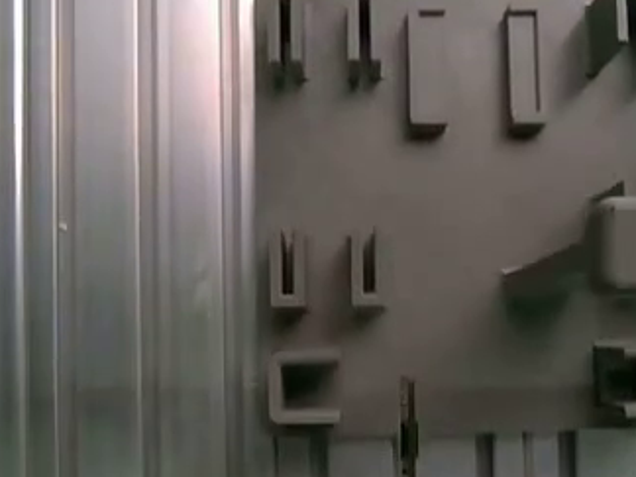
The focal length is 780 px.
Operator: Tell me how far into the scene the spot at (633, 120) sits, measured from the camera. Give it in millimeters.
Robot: 372 millimeters.
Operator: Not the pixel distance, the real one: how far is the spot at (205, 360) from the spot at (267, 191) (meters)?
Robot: 0.085 meters.
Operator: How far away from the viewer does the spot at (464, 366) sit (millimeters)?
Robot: 359 millimeters.
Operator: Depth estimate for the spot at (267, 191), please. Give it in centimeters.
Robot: 37.4 centimeters.
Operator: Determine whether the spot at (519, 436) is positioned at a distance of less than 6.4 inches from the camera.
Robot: No.
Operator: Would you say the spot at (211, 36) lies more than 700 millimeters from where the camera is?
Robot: No.
